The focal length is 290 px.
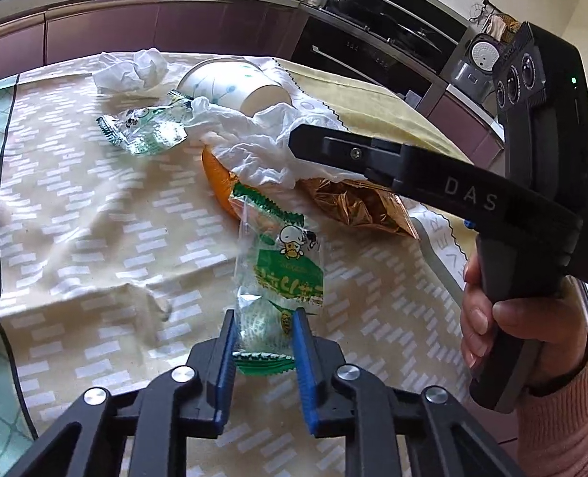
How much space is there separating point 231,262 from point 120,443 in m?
0.105

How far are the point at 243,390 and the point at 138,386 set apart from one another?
44mm

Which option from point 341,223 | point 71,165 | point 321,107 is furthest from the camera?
point 321,107

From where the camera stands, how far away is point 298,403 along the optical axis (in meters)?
0.117

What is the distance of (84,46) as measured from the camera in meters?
0.410

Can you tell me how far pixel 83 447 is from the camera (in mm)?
41

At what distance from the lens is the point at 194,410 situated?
0.065 metres

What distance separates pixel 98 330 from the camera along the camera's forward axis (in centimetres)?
9.7

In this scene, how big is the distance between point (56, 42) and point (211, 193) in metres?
0.571

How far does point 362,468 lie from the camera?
0.149ft

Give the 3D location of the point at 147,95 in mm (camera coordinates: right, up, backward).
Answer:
(-126, 128, -214)

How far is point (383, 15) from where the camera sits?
4.060ft

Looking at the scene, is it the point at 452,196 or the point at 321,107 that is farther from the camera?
the point at 321,107

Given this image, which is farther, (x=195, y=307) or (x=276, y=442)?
(x=195, y=307)

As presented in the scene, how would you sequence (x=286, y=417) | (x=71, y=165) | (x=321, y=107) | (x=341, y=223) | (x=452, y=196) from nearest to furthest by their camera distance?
(x=452, y=196), (x=286, y=417), (x=71, y=165), (x=341, y=223), (x=321, y=107)

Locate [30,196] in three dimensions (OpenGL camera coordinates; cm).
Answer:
(-14.9, 2.6, -11.6)

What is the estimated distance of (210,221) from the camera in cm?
16.1

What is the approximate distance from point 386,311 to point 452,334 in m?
0.068

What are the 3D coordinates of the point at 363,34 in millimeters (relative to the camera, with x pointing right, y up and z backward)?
(394, 1070, -1250)

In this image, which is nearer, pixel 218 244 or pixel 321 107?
pixel 218 244

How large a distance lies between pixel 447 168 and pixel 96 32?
718 millimetres

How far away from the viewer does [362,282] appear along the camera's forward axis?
170 millimetres

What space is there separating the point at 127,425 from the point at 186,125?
0.544 ft
